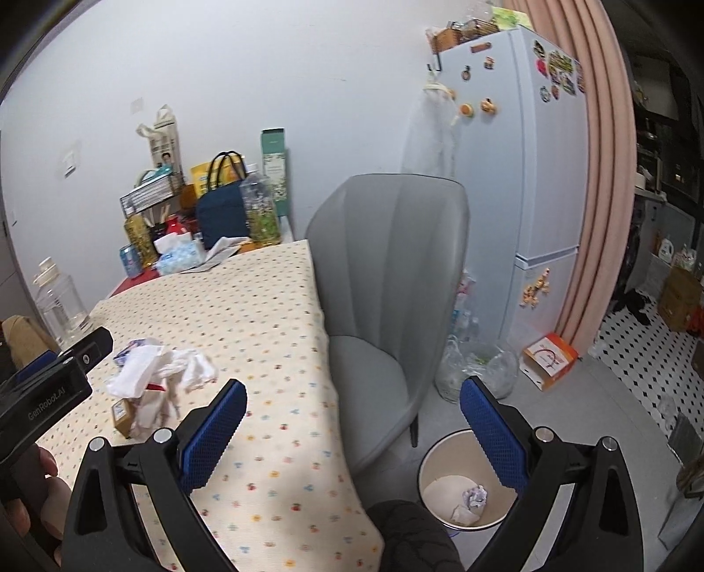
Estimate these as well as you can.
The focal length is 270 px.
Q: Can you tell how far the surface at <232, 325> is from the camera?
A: 41.0 centimeters
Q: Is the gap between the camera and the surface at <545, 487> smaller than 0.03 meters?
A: nope
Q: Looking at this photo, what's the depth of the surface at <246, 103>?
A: 80.8 centimeters
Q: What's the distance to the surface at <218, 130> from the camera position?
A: 83.8 centimeters
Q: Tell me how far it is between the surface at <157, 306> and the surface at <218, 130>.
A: 78.5 centimeters
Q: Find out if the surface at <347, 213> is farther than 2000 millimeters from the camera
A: nope
